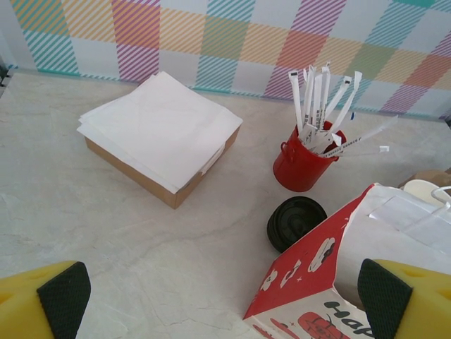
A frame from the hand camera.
side shift to align with the bag at pixel x=303, y=275 = right by 7.7 centimetres
distance from camera to the bag at pixel x=303, y=275 = 26.1 centimetres
distance from fingertips to the round black lid at pixel x=296, y=222 = 38.4 centimetres
lateral correction for the red cup at pixel x=303, y=166 = right
